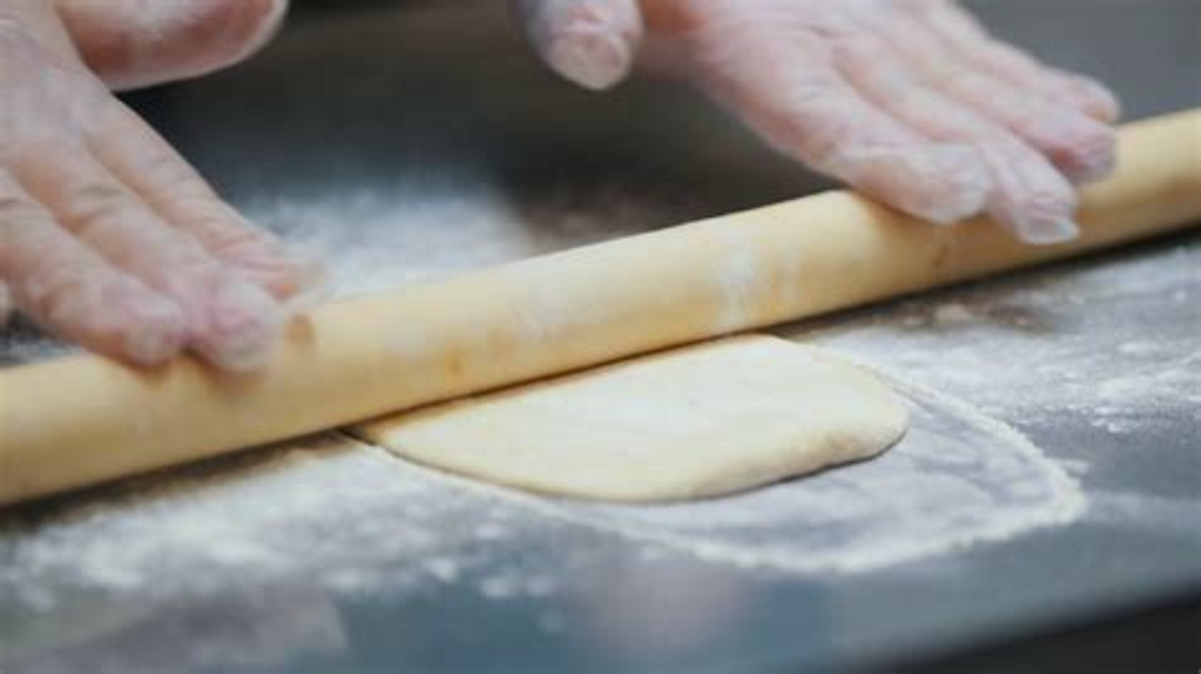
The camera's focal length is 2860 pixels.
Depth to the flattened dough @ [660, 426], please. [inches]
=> 30.8 in
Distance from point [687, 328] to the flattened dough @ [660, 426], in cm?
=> 5.8 cm
